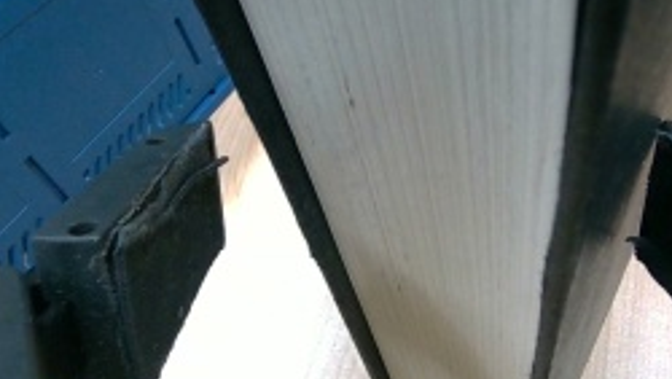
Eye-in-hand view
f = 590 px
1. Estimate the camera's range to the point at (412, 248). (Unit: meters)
The camera is 0.094 meters from the point at (412, 248).
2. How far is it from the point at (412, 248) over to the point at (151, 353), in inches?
The distance is about 1.6 inches.
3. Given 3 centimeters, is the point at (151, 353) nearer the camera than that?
no
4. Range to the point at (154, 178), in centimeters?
Around 8.1 centimeters.
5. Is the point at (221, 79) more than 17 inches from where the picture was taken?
no
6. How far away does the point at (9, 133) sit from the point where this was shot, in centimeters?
20.4 centimeters from the camera.
